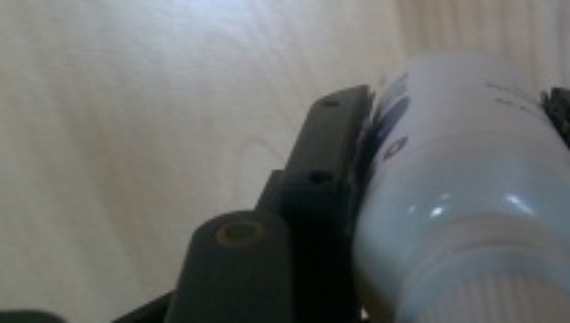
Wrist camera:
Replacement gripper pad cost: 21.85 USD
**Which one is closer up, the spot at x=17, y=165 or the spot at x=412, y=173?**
The spot at x=412, y=173

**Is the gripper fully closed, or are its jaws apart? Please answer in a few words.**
Jaws apart, around an object

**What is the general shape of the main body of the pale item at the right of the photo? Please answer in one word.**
Cylindrical

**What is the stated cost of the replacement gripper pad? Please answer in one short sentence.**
The replacement gripper pad costs 21.85 USD.

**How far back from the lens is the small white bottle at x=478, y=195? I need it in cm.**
6.9 centimetres

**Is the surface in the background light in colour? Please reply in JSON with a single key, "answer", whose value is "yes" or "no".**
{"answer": "yes"}

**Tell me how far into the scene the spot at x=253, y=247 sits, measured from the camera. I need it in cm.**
7.2 centimetres

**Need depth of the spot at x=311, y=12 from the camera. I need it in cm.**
14.2 centimetres

